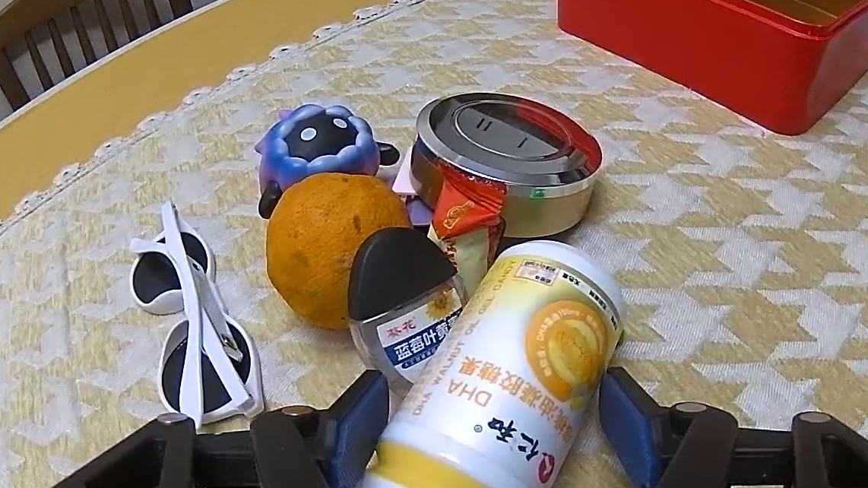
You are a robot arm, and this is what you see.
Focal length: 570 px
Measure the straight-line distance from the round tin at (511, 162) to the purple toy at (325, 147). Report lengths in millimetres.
71 millimetres

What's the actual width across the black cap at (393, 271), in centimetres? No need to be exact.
3 centimetres

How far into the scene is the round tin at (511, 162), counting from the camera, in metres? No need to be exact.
0.20 metres

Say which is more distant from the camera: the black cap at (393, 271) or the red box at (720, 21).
the red box

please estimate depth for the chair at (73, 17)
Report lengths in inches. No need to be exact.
31 inches

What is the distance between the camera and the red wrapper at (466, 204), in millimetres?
185 millimetres

